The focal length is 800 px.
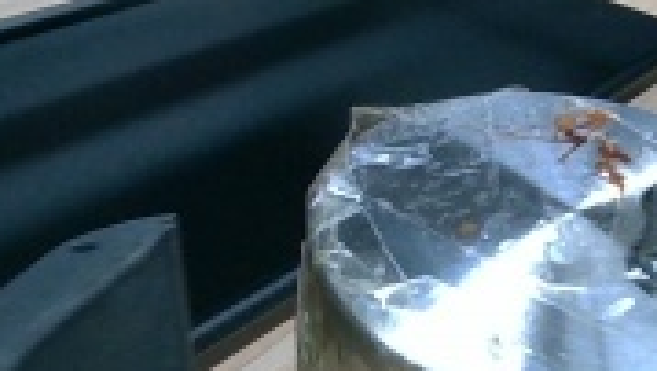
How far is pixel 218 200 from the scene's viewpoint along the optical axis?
12.78 inches

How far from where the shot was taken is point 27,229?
314 mm

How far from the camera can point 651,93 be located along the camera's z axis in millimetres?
419

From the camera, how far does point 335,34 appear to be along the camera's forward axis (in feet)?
1.491
